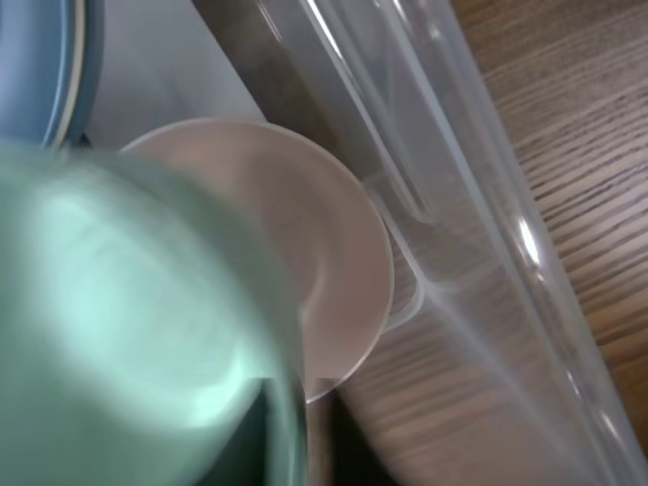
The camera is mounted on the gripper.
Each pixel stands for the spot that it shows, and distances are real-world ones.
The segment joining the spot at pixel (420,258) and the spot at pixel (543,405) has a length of twelve centimetres.
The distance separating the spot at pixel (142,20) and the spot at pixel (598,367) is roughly twenty-nine centimetres.
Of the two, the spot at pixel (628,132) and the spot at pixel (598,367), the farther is the spot at pixel (598,367).
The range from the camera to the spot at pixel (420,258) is twenty-two centimetres.
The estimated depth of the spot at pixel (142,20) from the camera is seventeen centimetres.
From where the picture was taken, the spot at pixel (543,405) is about twenty-six centimetres away.
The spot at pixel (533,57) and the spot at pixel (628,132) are six centimetres apart.
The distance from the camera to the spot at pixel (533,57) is nineteen centimetres.
